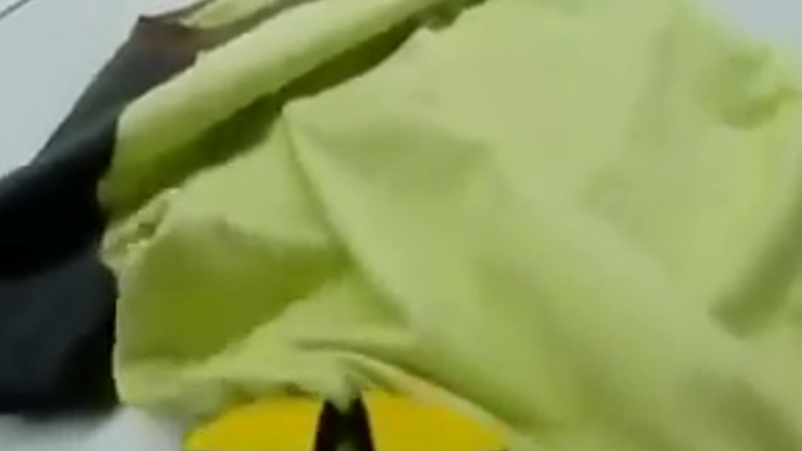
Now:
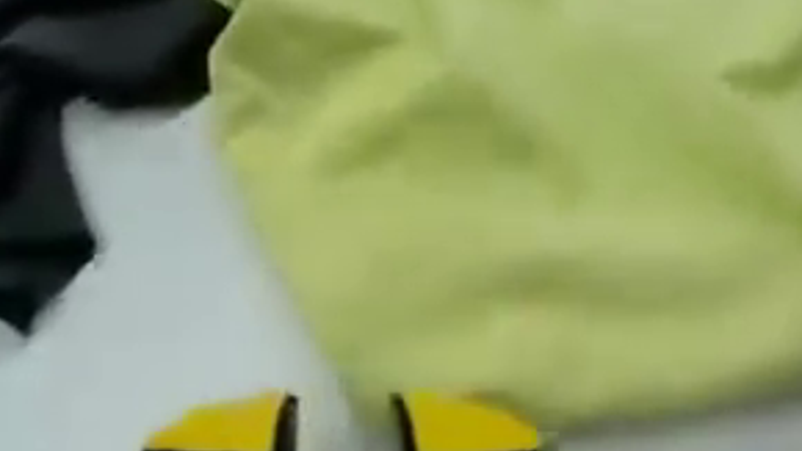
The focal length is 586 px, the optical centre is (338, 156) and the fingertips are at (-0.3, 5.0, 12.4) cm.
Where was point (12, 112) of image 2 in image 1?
out of view
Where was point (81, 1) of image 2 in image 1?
out of view
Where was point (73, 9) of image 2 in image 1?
out of view
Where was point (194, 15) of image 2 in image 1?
[91, 289]
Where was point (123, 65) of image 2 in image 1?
[17, 366]
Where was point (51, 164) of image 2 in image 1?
out of view
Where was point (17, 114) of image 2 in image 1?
out of view
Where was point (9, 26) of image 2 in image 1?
out of view
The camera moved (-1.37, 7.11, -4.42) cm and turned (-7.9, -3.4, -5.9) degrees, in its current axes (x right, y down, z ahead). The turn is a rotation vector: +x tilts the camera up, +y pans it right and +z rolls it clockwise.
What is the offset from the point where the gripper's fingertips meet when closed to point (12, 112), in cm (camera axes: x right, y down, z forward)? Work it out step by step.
In image 1: out of view, so can't triangulate
Depth ≈ 19.0 cm
Right of the camera ≈ -11.9 cm
Down from the camera ≈ -1.6 cm
From the fingertips = (right, down, depth) − fingertips = (-11.9, -1.6, 19.0) − (-0.3, 5.0, 12.4) = (-11.6, -6.6, 6.6) cm
If I closed now, would that point be between the fingertips? no
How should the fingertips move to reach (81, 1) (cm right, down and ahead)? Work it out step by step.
In image 1: out of view, so can't triangulate
Depth ≈ 23.5 cm
Right of the camera ≈ -11.4 cm
Down from the camera ≈ -6.8 cm
From the fingertips = (right, down, depth) − fingertips = (-11.4, -6.8, 23.5) − (-0.3, 5.0, 12.4) = (-11.1, -11.8, 11.1) cm
If I closed now, would that point be between the fingertips? no
